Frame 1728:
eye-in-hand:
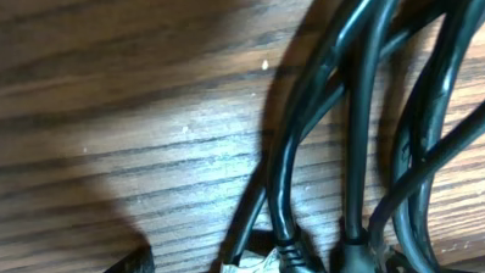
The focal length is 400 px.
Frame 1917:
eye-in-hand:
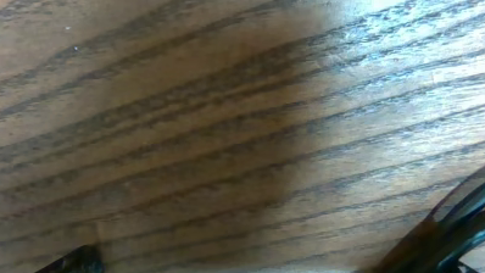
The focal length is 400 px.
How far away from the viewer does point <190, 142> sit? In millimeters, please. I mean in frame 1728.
79 mm

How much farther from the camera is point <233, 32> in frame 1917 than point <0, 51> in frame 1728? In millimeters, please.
21 mm

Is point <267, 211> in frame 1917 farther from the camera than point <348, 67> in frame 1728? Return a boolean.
true

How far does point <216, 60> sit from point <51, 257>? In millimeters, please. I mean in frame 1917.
64 mm

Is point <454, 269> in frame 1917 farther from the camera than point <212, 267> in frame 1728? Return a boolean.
false

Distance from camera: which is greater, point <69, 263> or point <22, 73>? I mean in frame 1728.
point <69, 263>

